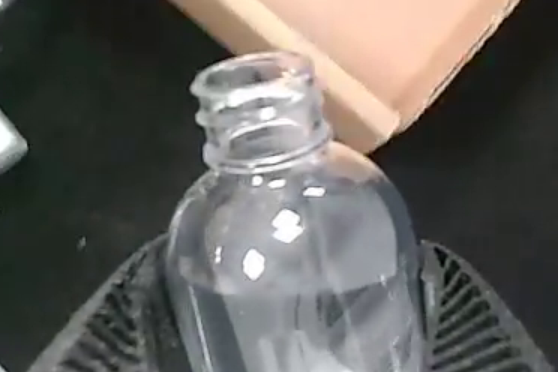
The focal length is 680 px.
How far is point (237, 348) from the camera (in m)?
0.111
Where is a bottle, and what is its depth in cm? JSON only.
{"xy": [294, 261], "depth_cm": 11.0}
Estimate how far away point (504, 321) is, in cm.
10.6
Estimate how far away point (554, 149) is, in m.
0.235
